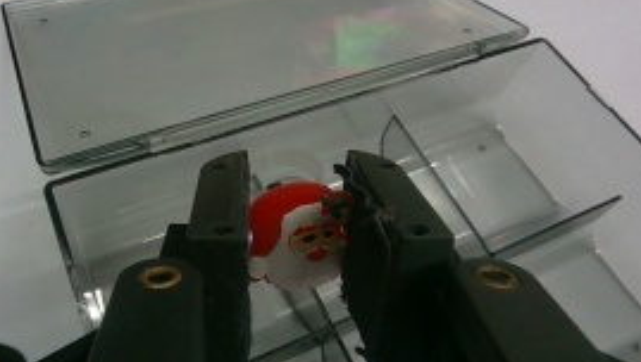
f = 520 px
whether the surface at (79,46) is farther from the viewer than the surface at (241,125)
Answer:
Yes
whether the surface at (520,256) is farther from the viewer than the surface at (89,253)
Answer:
Yes
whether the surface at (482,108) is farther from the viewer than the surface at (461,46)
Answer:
Yes
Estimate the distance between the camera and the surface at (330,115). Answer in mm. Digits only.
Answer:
179
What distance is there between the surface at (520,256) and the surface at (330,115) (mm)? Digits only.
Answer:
90
